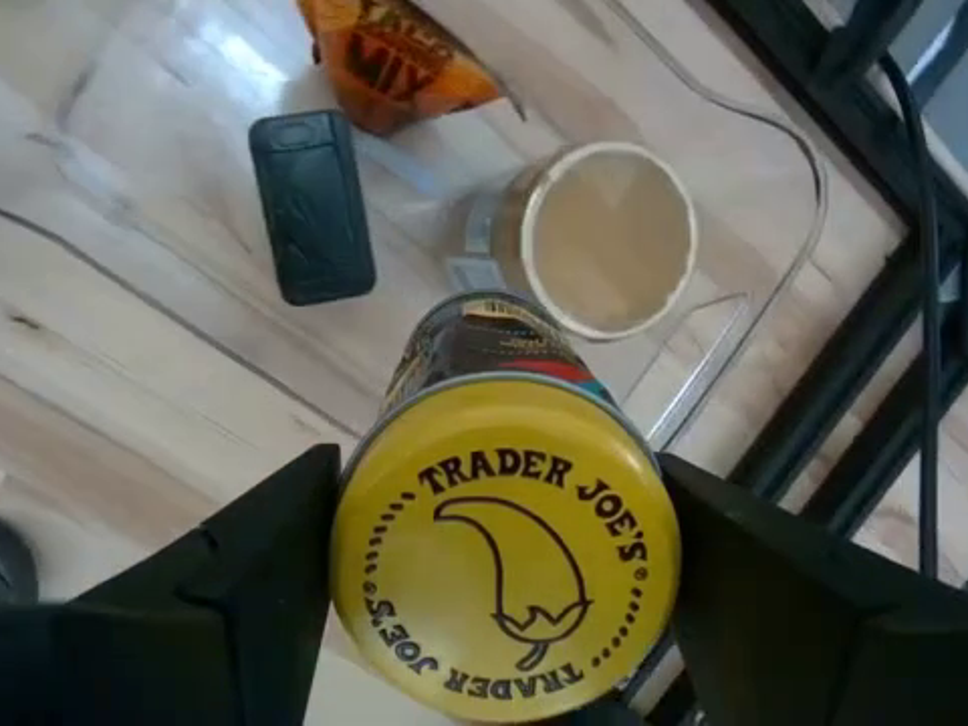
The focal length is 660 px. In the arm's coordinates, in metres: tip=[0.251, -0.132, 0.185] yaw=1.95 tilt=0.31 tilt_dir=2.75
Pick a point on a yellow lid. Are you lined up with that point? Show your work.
Yellow lid: pixel (507, 537)
Going straight down, the gripper lands at: (496, 475)
Offset right in the image ≈ -0.006 m
Offset up in the image ≈ 0.000 m
Image right, in the arm's axes = (cos(yaw), sin(yaw)) = (cos(1.95), sin(1.95)) = (-0.370, 0.929)
Image up, in the arm's axes = (-sin(yaw), cos(yaw)) = (-0.929, -0.370)
Move = offset right · image right + offset up · image up = -0.006 · (-0.370, 0.929) + 0.000 · (-0.929, -0.370) = (0.002, -0.006) m
New position = tip + move = (0.251, -0.132) + (0.002, -0.006) = (0.253, -0.138) m
Length of the move = √(0.002² + (-0.006)²) = 0.006 m
Lined up (within 0.02 m)? 0.006 < 0.02, so yes
